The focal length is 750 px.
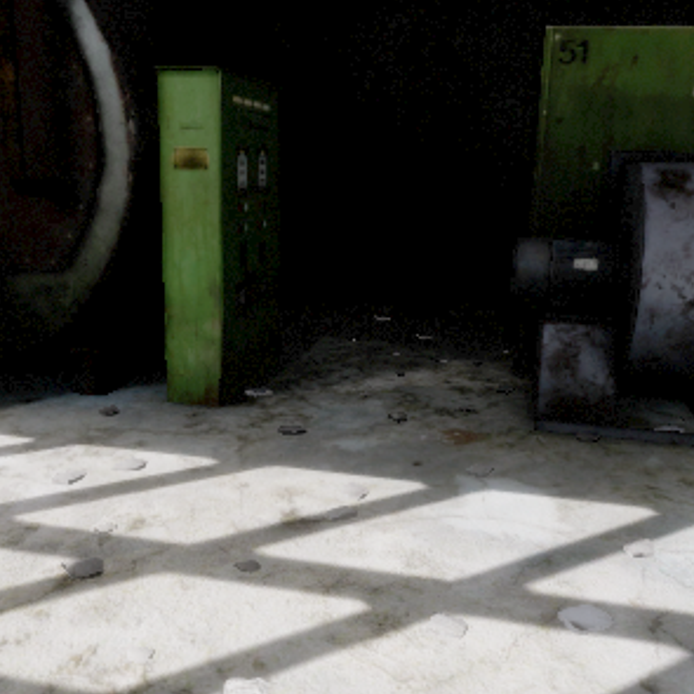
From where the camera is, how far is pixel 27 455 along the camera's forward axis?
480 cm

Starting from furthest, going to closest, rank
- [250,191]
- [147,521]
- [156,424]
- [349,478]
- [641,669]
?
[250,191] → [156,424] → [349,478] → [147,521] → [641,669]

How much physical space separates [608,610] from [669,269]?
2.51 metres

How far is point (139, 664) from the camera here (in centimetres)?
284

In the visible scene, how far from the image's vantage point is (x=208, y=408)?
19.0 ft

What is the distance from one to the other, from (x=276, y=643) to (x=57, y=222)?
3.94m

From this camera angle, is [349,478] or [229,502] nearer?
[229,502]

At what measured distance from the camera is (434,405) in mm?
5980

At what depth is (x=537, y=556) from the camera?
3.68 m

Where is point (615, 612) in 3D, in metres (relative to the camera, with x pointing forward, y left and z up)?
(3.22, -1.16, -1.15)

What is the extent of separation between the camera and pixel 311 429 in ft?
17.7

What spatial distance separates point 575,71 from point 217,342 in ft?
11.9

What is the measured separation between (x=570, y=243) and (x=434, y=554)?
289 centimetres

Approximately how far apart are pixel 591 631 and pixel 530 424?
8.57ft

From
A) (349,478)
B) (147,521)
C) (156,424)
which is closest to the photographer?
(147,521)

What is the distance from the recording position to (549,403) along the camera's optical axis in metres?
5.57

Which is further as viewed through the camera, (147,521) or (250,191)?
(250,191)

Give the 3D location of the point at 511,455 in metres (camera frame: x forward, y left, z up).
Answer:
(4.98, -1.10, -0.72)

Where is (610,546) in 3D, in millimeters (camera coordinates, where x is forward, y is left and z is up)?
(3785, -1345, -1019)

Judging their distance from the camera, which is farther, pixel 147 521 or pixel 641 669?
pixel 147 521

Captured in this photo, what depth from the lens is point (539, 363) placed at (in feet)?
18.4

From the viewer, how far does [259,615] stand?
10.4 feet

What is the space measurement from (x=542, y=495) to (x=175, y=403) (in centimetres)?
293
